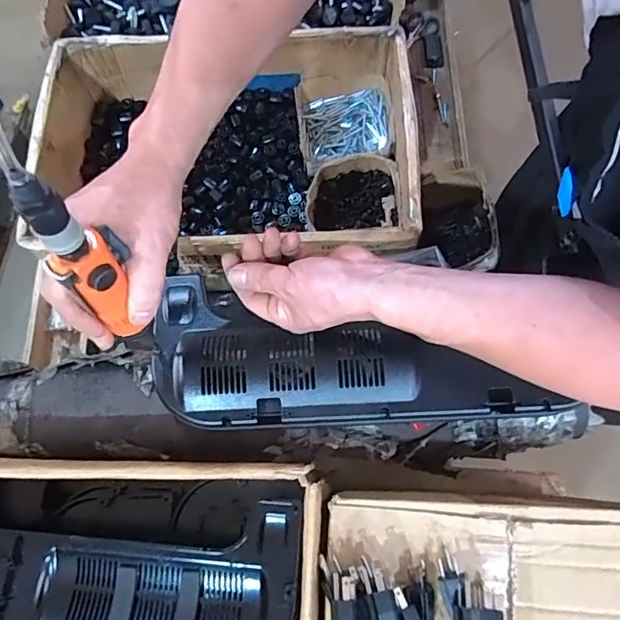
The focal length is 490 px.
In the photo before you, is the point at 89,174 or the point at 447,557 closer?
the point at 447,557

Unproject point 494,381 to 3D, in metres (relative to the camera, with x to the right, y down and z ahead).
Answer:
(0.187, 0.072, 0.500)

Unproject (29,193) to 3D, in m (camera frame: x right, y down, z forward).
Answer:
(-0.149, -0.062, 0.263)

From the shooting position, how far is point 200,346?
20.52 inches

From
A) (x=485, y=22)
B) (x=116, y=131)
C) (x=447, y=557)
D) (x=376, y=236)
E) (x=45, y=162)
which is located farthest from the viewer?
(x=485, y=22)

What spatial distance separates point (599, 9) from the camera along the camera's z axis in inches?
13.26

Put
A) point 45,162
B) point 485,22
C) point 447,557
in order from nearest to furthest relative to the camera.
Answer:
1. point 447,557
2. point 45,162
3. point 485,22

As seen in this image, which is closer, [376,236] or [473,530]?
[473,530]

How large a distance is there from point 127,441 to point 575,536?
46.6 centimetres

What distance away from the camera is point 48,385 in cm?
57.6

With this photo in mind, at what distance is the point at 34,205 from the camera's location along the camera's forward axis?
0.875 ft

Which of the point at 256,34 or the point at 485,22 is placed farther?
the point at 485,22

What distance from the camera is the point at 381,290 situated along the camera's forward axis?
16.77 inches

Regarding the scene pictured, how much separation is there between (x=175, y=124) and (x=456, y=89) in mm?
716

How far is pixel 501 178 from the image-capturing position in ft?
5.735

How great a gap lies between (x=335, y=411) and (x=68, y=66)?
2.161 feet

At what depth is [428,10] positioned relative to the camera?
96.7 cm

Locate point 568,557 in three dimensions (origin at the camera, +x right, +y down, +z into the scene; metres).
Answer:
(0.240, 0.230, 0.457)

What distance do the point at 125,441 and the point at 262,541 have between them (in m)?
0.188

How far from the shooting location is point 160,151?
369mm

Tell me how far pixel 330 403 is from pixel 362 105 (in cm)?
54.8

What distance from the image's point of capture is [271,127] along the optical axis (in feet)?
2.687

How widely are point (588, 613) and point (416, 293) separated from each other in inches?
13.04
